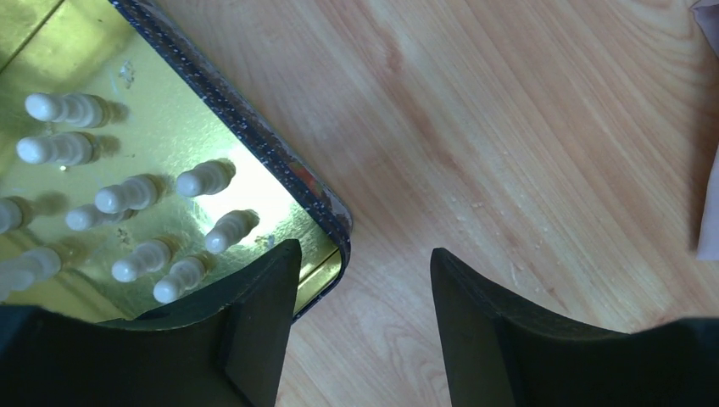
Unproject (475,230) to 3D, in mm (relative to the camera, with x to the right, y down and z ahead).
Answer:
(57, 12, 191)

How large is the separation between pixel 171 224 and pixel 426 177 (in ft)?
0.435

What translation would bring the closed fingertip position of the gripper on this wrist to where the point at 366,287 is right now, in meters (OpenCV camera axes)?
(0.001, 0.025, 0.048)

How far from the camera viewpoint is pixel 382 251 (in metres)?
0.193

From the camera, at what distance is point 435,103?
178 millimetres

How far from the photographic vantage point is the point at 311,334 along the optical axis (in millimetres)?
203

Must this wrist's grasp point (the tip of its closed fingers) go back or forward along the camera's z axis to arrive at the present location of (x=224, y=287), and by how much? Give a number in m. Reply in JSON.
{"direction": "back", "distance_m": 0.057}

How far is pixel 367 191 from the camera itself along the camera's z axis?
186 mm

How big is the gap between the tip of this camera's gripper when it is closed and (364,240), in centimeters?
4.2

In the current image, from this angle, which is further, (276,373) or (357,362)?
(357,362)

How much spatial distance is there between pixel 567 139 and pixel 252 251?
0.170 m

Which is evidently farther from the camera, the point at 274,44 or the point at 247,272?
the point at 274,44

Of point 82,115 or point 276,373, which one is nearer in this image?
point 276,373

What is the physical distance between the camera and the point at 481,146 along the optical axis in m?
0.182

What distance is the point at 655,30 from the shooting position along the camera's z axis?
0.171 meters

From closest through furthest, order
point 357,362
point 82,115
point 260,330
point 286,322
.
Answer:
point 260,330 → point 286,322 → point 82,115 → point 357,362

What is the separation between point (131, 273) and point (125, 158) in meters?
0.060

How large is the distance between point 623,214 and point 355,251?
14.2 centimetres

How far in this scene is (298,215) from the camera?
0.187m

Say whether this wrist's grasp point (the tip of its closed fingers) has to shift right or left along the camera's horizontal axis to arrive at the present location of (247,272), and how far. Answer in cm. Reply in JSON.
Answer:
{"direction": "left", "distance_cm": 3.3}

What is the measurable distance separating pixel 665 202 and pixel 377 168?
0.496 ft

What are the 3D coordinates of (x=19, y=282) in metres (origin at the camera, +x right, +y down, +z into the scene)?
(-0.161, 0.035, 0.168)

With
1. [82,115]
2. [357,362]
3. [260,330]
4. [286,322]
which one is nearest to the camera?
[260,330]

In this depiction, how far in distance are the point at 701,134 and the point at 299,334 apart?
23.2 centimetres

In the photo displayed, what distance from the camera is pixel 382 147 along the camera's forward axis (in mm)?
182

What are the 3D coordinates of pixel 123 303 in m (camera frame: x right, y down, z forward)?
(-0.131, 0.052, 0.195)

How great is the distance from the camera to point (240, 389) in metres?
0.081
